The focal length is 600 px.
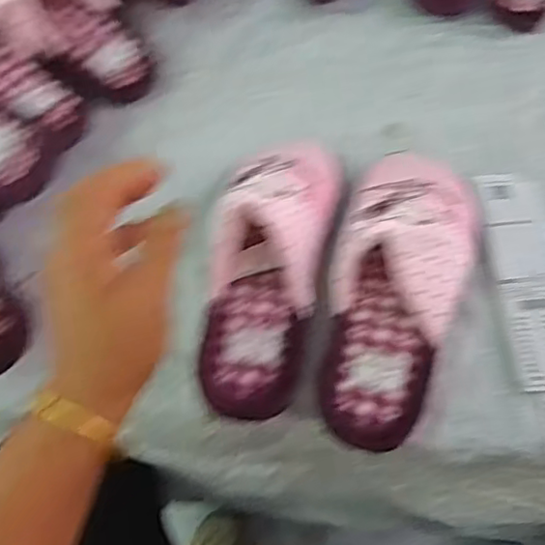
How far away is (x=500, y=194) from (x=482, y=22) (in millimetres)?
212

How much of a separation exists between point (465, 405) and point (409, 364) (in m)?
0.055

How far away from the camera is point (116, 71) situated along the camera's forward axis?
59.8cm

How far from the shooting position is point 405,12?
597mm

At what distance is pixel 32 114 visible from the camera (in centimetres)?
55.1

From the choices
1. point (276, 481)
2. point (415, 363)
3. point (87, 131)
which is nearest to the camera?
point (415, 363)

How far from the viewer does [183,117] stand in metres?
0.608

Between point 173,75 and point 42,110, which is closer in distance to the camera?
point 42,110

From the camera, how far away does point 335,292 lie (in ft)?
1.483

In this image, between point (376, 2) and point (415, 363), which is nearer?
point (415, 363)

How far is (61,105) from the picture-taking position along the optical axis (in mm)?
559

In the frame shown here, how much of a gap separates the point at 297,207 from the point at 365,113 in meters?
0.194

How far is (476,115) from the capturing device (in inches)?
21.56

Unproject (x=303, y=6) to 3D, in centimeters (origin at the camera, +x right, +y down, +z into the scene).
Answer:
(3.4, -29.3, 63.0)

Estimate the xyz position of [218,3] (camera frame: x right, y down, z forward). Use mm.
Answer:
(-59, -297, 641)

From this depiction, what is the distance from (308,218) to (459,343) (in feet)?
0.488

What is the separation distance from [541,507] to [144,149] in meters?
0.460

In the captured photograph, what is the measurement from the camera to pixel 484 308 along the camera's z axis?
0.461 m

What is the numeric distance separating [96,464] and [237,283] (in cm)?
16.1

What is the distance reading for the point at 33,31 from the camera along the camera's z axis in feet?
1.860

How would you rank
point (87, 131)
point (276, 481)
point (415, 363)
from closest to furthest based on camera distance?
1. point (415, 363)
2. point (276, 481)
3. point (87, 131)

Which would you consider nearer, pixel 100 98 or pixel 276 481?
pixel 276 481

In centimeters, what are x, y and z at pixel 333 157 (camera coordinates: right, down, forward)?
(5.5, -10.3, 52.1)
